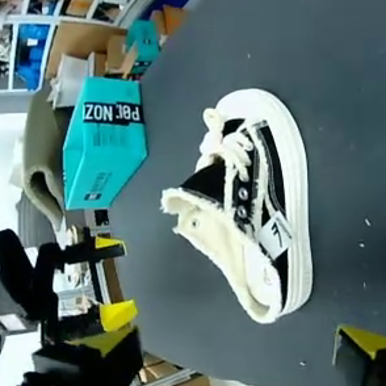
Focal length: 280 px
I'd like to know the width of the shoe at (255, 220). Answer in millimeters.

144 mm

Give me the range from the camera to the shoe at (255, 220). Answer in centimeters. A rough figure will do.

25 cm

